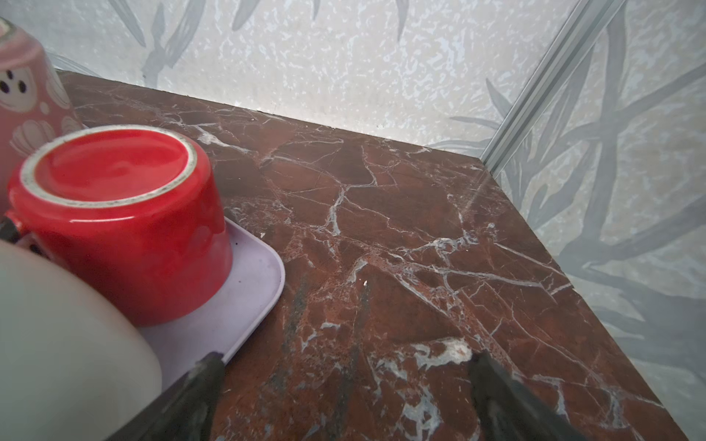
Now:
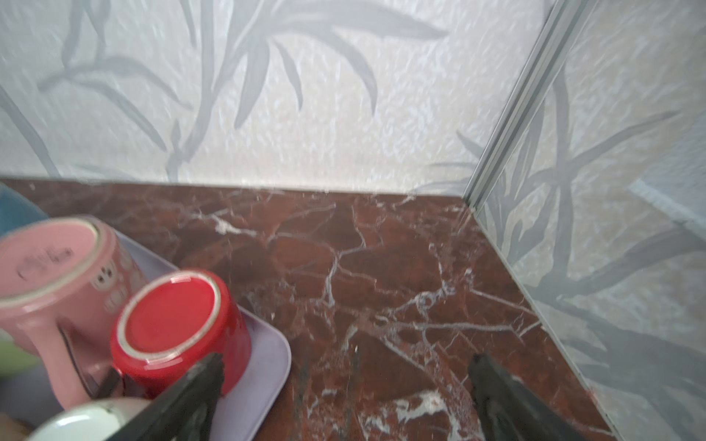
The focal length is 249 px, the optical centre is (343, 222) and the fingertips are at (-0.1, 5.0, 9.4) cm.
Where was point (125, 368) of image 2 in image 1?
[30, 219]
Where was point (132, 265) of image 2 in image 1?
[69, 109]
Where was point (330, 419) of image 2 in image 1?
[331, 356]
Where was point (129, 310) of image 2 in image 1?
[50, 148]
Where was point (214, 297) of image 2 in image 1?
[187, 157]
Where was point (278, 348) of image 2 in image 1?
[268, 268]
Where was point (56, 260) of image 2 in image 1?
out of view
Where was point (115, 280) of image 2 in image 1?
[32, 106]
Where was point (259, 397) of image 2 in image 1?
[238, 320]
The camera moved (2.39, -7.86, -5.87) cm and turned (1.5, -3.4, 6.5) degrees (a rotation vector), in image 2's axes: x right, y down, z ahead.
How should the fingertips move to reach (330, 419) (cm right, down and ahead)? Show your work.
Match in image 1: (331, 356)
Lens distortion: small, but non-square pixels can throw off triangulation
Depth by eye ≈ 22.8 cm
Right of the camera ≈ -1.2 cm
Down from the camera ≈ 16.9 cm
Offset = (right, down, depth) - fingertips = (-1.2, 16.9, 22.8) - (-0.1, 5.0, 9.4) = (-1.1, 11.9, 13.4) cm
Between the fingers? no
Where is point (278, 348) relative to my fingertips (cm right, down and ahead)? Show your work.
Match in image 1: (268, 268)
Lens distortion: small, but non-square pixels can throw off triangulation
Depth by eye ≈ 26.2 cm
Right of the camera ≈ -6.8 cm
Down from the camera ≈ 12.4 cm
Offset = (right, down, depth) - fingertips = (-6.8, 12.4, 26.2) - (-0.1, 5.0, 9.4) = (-6.7, 7.4, 16.8) cm
Between the fingers? no
